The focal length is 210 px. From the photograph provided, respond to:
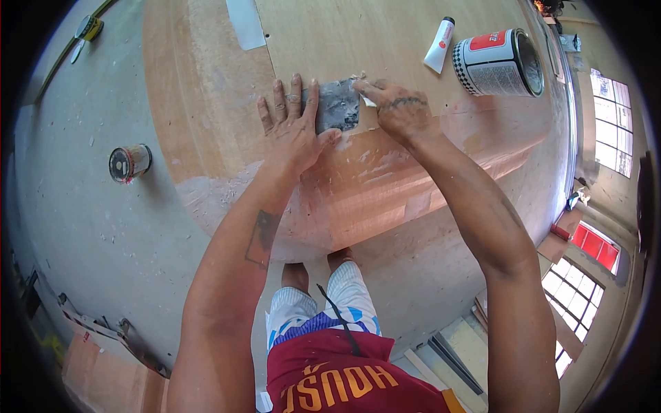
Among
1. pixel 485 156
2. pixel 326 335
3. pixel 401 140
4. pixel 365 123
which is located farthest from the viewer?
pixel 485 156

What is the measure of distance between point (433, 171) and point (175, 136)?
59.9cm

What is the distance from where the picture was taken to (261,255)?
22.0cm

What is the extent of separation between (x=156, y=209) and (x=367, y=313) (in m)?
1.07

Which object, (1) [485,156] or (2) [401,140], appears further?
(1) [485,156]

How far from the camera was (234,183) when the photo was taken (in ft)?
1.21

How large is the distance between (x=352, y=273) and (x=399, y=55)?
0.62 meters

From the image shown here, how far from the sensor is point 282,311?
575 millimetres

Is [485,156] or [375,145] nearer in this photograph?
[375,145]

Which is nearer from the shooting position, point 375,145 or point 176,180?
point 375,145

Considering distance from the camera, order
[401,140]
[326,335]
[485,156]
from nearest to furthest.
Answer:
[401,140], [326,335], [485,156]

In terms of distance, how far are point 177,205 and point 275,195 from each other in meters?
0.92

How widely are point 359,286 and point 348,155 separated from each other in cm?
40.9

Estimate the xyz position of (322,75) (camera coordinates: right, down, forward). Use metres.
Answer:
(-0.018, -0.231, 0.332)

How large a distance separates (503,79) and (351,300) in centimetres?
68.4

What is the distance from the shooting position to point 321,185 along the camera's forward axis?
407mm

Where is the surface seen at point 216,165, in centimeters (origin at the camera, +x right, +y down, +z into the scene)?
(-22.1, -7.2, 36.0)

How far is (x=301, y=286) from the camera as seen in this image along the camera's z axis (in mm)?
747

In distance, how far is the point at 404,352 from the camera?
1947 millimetres

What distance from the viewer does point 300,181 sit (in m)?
0.39

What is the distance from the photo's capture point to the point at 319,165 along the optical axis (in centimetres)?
39.5

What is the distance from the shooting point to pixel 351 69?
0.34m

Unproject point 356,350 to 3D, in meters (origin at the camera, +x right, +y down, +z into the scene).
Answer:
(0.059, 0.356, 0.420)
